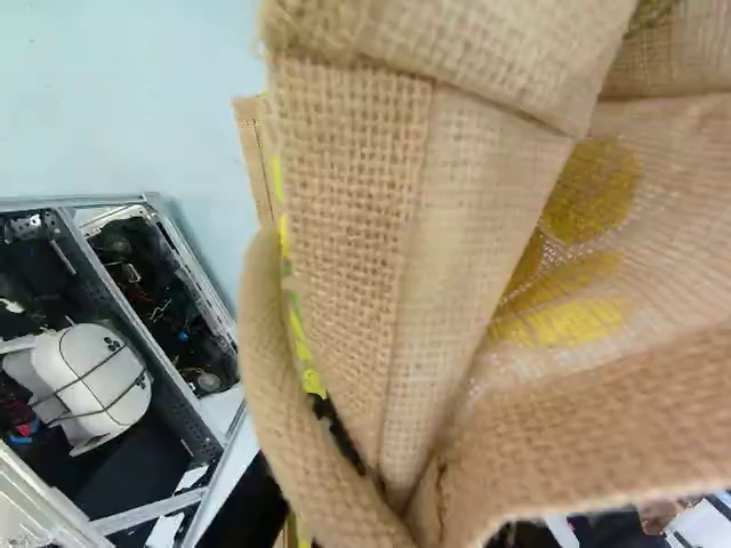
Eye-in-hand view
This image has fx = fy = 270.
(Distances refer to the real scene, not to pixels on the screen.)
<question>Determine the distance from the spot at (75, 412) to the spot at (194, 275).</question>
<answer>My estimate is 0.383 m.</answer>
<question>Which object has the greater depth, the spot at (184, 315) or the spot at (157, 464)?</question>
<answer>I'd go with the spot at (184, 315).</answer>
<question>Could you tell me how far apart the spot at (157, 464) and the spot at (218, 232) really are?</question>
<answer>roughly 0.518 m</answer>
<question>Is the spot at (206, 490) or the spot at (194, 275) the nearer one?</question>
<answer>The spot at (206, 490), by the look of it.</answer>
<question>What's the distance from my viewpoint to the spot at (218, 232)?</question>
<answer>The camera is 0.722 m from the spot at (218, 232).</answer>
<question>Give me the range from the camera to the spot at (143, 185).</question>
<answer>It's roughly 0.664 m from the lens.</answer>
<question>How far is the spot at (75, 412) from where the picture was taken?</question>
<answer>Somewhere near 0.351 m.</answer>
<question>Length of the straight line joining the spot at (143, 185) and the spot at (184, 315)?</question>
<answer>It comes to 0.335 m.</answer>
